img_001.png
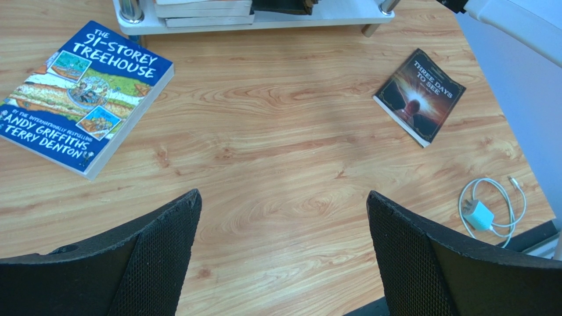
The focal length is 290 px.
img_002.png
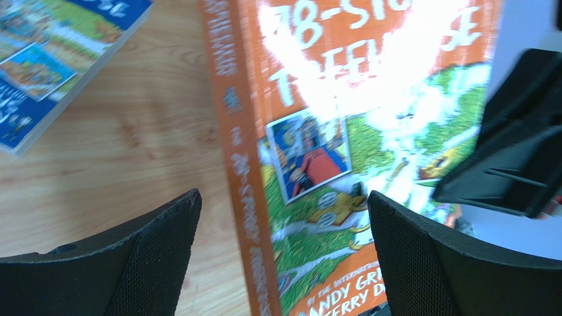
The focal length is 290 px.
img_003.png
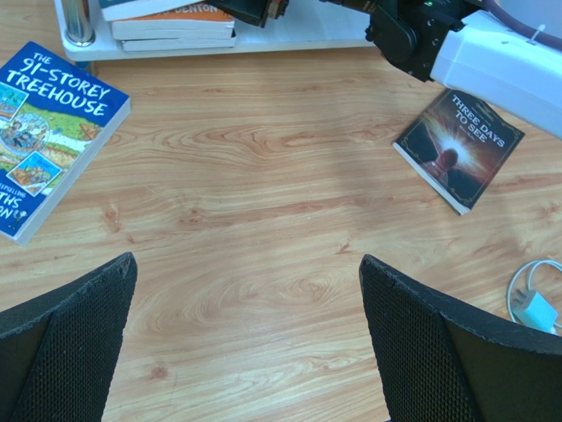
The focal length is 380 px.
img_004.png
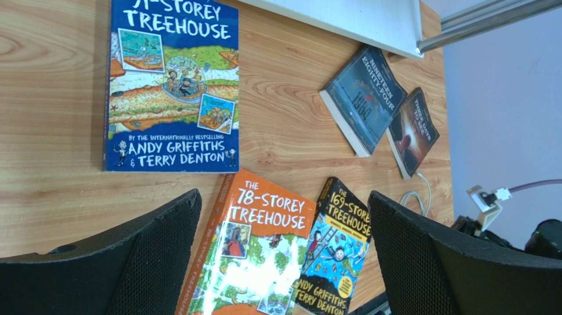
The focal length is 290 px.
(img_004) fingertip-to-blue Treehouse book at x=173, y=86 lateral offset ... 114 mm left
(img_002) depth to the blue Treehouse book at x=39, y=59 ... 237 mm
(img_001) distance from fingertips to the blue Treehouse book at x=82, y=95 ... 360 mm
